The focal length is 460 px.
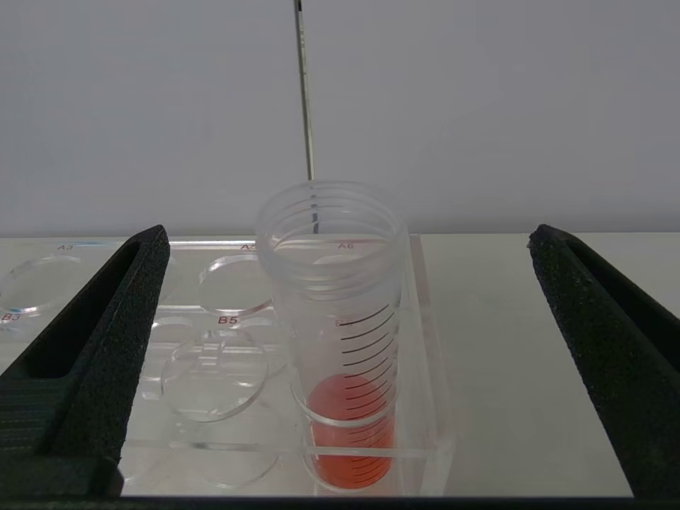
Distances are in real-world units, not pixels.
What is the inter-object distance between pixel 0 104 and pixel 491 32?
269 mm

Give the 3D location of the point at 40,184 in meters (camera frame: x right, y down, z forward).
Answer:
(-0.193, -0.045, 0.280)

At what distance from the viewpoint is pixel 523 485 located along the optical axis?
191mm

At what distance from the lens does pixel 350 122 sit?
0.835ft

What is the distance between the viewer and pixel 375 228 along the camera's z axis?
0.30 metres

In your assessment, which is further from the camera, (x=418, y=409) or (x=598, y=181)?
(x=598, y=181)

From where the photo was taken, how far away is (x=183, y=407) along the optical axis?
0.758 ft

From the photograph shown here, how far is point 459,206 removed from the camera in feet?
0.95

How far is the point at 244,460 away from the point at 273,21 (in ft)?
0.69

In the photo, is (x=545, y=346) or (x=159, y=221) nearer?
(x=545, y=346)

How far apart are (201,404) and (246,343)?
4.1cm

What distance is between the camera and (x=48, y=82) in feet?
0.78

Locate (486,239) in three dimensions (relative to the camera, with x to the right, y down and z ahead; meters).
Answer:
(0.094, -0.010, 0.299)

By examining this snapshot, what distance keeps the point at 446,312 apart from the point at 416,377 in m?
0.05

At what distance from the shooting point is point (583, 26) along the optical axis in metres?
0.23

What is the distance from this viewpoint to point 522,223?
0.981 ft

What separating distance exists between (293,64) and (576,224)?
0.667ft

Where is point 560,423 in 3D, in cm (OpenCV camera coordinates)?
(9.9, 7.6, 21.0)

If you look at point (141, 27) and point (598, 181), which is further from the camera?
point (598, 181)

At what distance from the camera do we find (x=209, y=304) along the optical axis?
0.27 meters

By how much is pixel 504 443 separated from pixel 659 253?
0.17m
